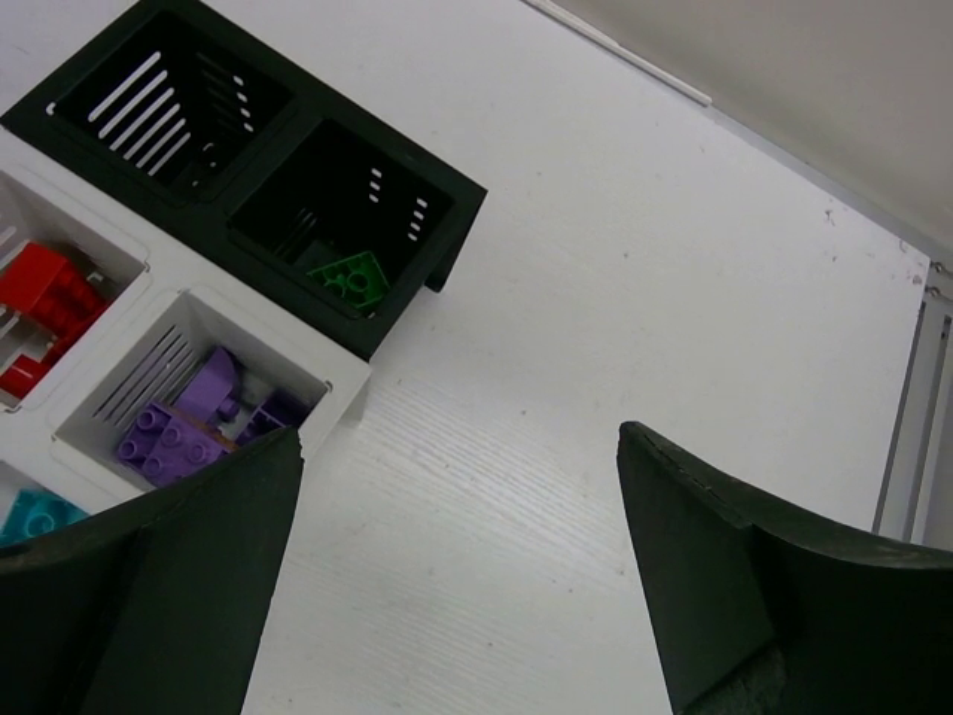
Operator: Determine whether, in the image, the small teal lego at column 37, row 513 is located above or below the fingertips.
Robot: below
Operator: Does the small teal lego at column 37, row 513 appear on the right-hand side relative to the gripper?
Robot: no
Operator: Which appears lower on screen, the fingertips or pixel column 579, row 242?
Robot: the fingertips
